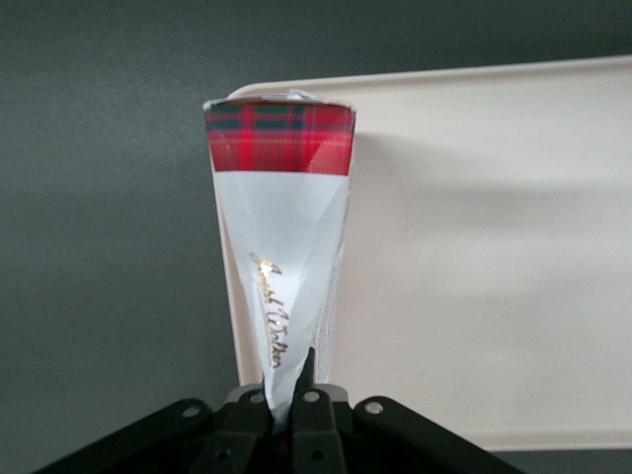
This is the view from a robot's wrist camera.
The red cookie box vs the spot at (x=129, y=186): is the first one farther from the camera?
nope
